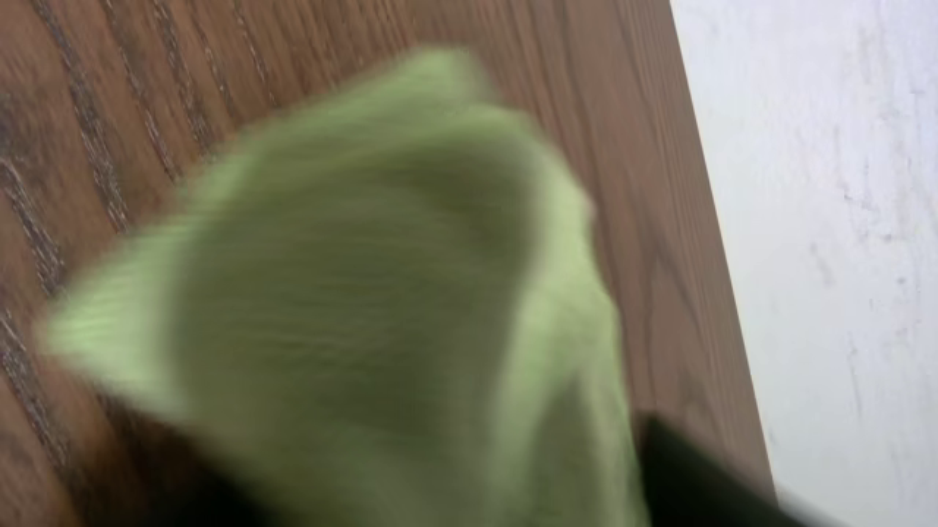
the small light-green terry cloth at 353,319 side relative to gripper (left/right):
Left
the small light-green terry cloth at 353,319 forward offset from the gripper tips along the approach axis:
0.02 meters
